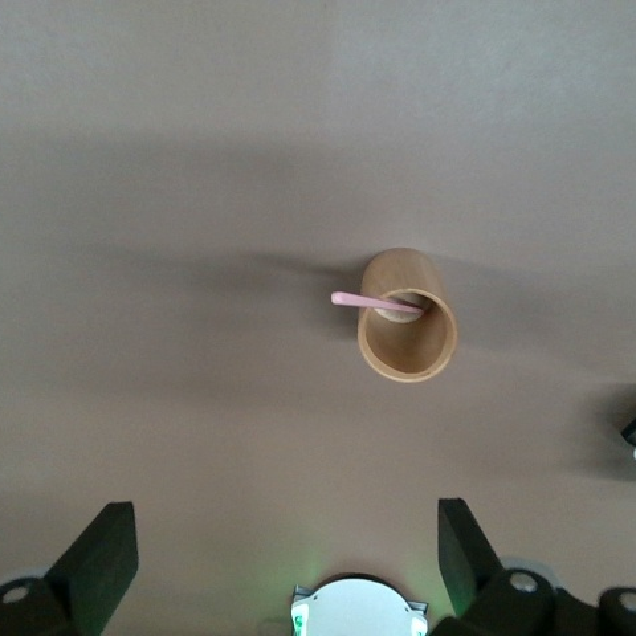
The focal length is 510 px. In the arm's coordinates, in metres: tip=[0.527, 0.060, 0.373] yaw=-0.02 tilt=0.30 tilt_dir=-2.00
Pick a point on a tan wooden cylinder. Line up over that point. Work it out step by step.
Tan wooden cylinder: pixel (407, 351)
Where the gripper would land: (355, 235)
Error right in the image ≈ 0.053 m
Error up in the image ≈ -0.085 m
Image right, in the arm's axes = (cos(yaw), sin(yaw)) = (cos(-0.02), sin(-0.02)) = (1.000, -0.020)
Image up, in the arm's axes = (-sin(yaw), cos(yaw)) = (0.020, 1.000)
Move = error right × image right + error up × image up = 0.053 × (1.000, -0.020) + (-0.085) × (0.020, 1.000) = (0.051, -0.086) m
New position = tip + move = (0.527, 0.060) + (0.051, -0.086) = (0.578, -0.026) m
Distance to move = √(0.051² + (-0.086)²) = 0.100 m
Lined up before the move (within 0.02 m)? 0.100 ≥ 0.02, so no
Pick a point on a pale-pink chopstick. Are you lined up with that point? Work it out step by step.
Pale-pink chopstick: pixel (342, 298)
Where the gripper would land: (355, 235)
Error right in the image ≈ -0.003 m
Error up in the image ≈ -0.018 m
Image right, in the arm's axes = (cos(yaw), sin(yaw)) = (cos(-0.02), sin(-0.02)) = (1.000, -0.020)
Image up, in the arm's axes = (-sin(yaw), cos(yaw)) = (0.020, 1.000)
Move = error right × image right + error up × image up = -0.003 × (1.000, -0.020) + (-0.018) × (0.020, 1.000) = (-0.003, -0.018) m
New position = tip + move = (0.527, 0.060) + (-0.003, -0.018) = (0.524, 0.042) m
Distance to move = √((-0.003)² + (-0.018)²) = 0.018 m
Lined up (within 0.02 m)? 0.018 < 0.02, so yes
